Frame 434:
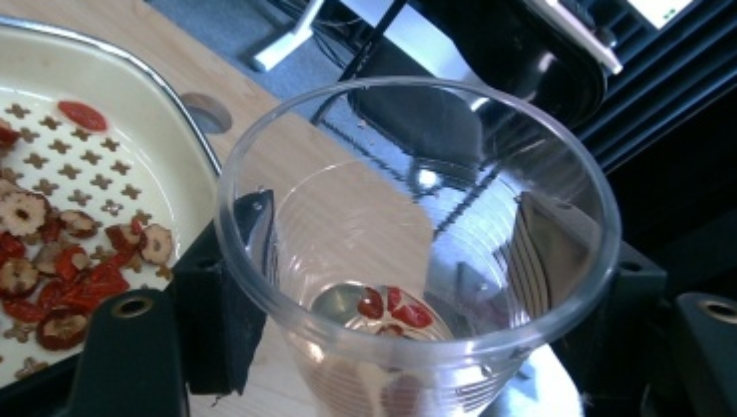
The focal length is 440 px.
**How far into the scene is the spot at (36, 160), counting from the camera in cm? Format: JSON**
{"result_cm": 15.5}

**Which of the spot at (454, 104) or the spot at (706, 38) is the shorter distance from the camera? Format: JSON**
{"result": "spot at (454, 104)"}

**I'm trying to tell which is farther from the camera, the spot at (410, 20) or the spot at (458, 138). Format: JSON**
{"result": "spot at (410, 20)"}

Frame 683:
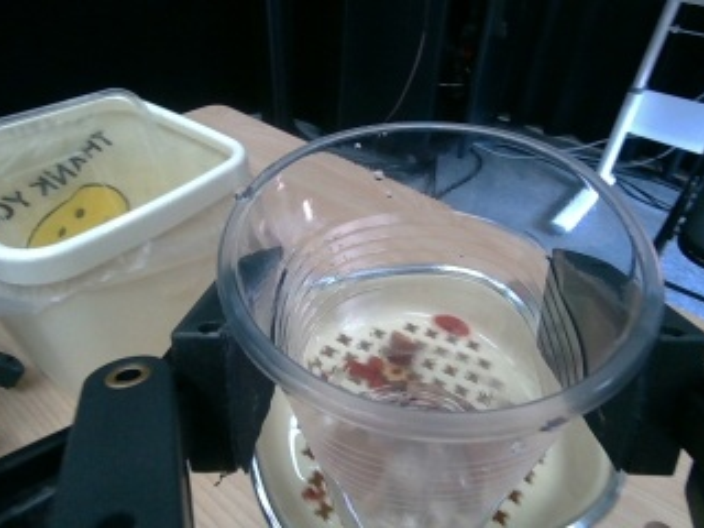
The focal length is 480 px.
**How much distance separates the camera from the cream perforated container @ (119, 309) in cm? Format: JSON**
{"result_cm": 27.4}

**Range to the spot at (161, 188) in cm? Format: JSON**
{"result_cm": 40.1}

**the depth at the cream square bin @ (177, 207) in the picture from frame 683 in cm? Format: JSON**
{"result_cm": 27.1}

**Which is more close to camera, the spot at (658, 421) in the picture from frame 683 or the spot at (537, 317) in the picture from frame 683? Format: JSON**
{"result": "spot at (658, 421) in the picture from frame 683"}

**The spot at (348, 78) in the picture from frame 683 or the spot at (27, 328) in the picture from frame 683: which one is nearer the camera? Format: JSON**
{"result": "spot at (27, 328) in the picture from frame 683"}

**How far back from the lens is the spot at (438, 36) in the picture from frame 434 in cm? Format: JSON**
{"result_cm": 168.1}

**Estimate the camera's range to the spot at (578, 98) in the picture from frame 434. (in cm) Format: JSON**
{"result_cm": 83.8}

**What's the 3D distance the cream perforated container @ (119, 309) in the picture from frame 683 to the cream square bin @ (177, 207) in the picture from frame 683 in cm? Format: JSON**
{"result_cm": 6.6}

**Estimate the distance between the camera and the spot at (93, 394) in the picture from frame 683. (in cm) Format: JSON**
{"result_cm": 6.8}

